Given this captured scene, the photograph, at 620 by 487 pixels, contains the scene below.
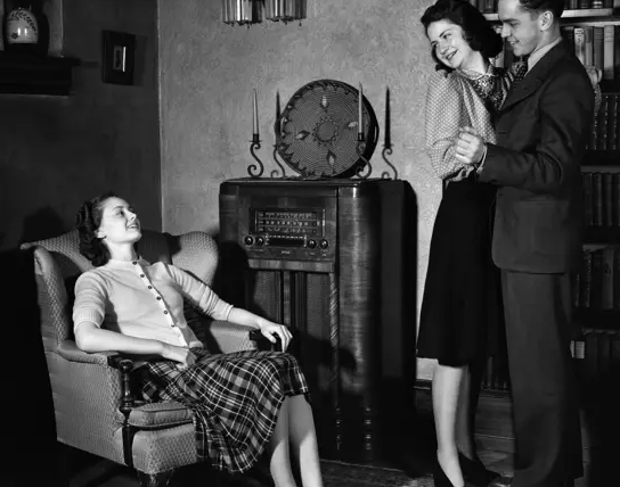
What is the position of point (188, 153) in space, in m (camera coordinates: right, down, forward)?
(-0.57, -0.42, 4.71)

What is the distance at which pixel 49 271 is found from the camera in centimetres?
342

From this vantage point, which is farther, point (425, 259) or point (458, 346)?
point (425, 259)

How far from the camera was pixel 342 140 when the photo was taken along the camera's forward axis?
4.33m

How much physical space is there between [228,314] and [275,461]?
0.65 m

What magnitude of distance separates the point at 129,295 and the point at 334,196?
97cm

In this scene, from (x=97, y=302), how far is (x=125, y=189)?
1.33 m

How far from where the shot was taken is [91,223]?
341cm

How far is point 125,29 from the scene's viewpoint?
14.6 ft

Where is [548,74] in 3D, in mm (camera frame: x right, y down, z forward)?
(734, -520, 3102)

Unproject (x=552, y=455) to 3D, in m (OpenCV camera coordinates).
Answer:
(0.78, 0.68, 3.24)

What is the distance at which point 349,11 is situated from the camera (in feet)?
14.1

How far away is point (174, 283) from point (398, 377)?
1.12 metres

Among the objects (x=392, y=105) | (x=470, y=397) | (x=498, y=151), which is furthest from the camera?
(x=392, y=105)

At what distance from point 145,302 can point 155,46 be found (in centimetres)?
170

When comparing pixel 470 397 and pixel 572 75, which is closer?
pixel 572 75

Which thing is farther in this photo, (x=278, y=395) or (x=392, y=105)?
(x=392, y=105)

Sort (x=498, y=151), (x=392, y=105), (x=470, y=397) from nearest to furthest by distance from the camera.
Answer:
1. (x=498, y=151)
2. (x=470, y=397)
3. (x=392, y=105)

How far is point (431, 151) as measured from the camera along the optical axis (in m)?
3.33

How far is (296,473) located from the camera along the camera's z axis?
3803 millimetres

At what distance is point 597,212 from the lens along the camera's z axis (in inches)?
160

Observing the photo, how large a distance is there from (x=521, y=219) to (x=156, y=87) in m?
2.19

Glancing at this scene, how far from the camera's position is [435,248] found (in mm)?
3456
